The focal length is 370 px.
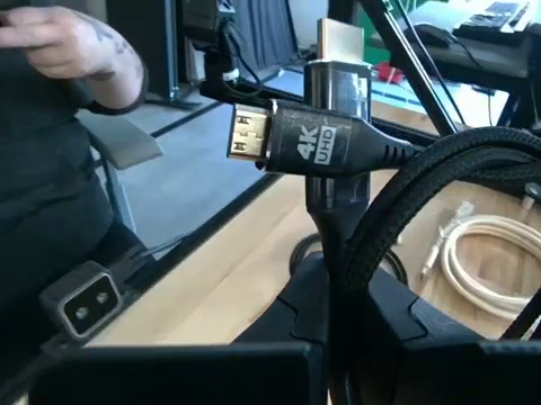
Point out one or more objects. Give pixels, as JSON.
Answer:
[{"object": "black braided cable", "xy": [405, 200]}]

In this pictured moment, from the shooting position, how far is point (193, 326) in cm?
33.0

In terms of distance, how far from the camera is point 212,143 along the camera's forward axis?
228.6cm

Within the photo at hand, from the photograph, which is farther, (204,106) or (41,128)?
(204,106)

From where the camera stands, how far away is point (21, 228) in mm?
561

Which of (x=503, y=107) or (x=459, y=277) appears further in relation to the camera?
(x=503, y=107)

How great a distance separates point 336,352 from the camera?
82 mm

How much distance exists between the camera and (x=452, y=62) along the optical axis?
0.78 meters

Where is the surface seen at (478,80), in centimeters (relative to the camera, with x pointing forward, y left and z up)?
(76.8, -46.4, 27.3)

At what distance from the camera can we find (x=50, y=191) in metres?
0.59

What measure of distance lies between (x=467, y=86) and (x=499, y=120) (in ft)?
0.39

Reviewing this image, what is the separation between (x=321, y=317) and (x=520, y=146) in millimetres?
71

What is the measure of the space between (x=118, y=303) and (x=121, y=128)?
524 mm

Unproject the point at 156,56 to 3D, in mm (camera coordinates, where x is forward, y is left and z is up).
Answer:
(2716, 817, 1055)

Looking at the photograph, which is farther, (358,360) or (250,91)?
(250,91)

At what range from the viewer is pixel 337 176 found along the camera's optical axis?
3.79 inches

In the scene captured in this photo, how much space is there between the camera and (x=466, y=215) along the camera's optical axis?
436 millimetres

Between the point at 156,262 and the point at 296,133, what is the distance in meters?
0.32
